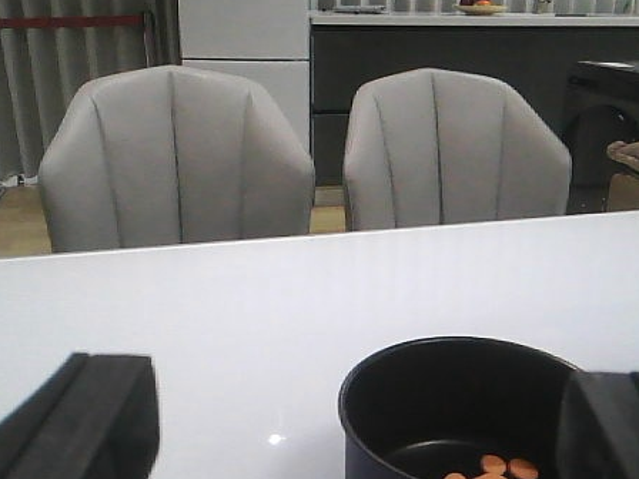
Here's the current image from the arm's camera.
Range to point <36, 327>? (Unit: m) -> 0.70 m
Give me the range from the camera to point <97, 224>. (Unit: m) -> 1.27 m
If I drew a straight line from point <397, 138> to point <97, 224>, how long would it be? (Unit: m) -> 0.59 m
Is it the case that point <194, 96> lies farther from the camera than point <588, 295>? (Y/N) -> Y
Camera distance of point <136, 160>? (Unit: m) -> 1.31 m
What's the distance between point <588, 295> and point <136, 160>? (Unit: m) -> 0.86 m
